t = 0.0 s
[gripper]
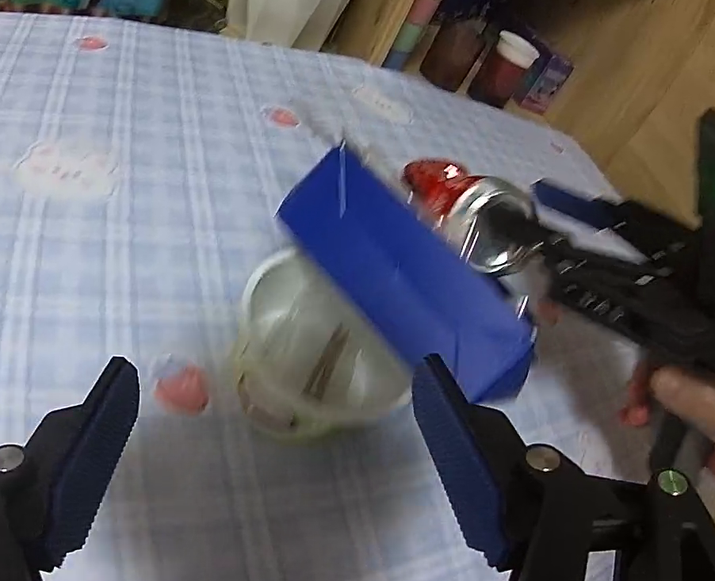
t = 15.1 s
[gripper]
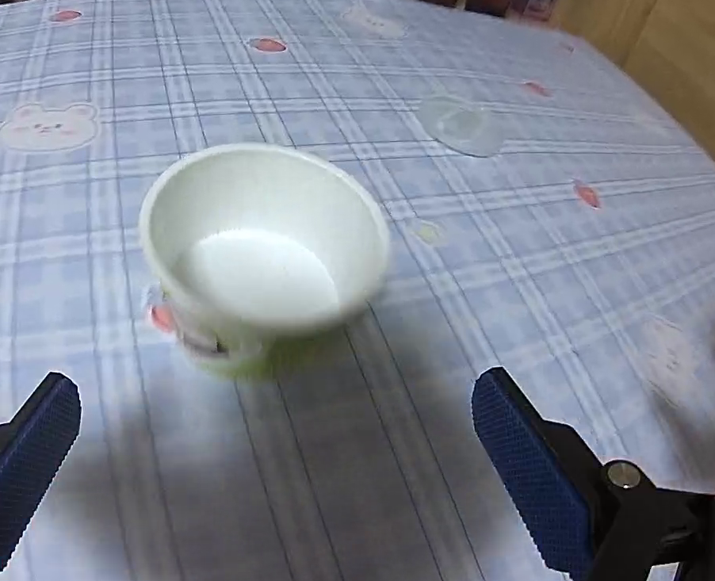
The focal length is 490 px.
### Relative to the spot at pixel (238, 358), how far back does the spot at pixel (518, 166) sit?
Depth difference is 16.3 cm.

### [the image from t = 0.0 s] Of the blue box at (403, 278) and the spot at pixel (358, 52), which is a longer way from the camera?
The spot at pixel (358, 52) is the farther one.

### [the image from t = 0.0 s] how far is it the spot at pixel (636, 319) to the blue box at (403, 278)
Around 11.1 cm.

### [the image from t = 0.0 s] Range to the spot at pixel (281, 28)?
47.9 cm, roughly.

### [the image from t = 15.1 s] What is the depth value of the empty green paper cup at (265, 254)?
I'd estimate 21.7 cm.

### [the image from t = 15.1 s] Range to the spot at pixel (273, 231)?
21.5 cm.

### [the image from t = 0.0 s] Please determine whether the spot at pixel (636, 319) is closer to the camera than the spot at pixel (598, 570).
yes

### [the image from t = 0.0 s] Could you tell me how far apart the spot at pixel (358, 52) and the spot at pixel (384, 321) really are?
Looks like 44.4 cm.

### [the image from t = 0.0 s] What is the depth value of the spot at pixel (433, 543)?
I'd say 22.5 cm.

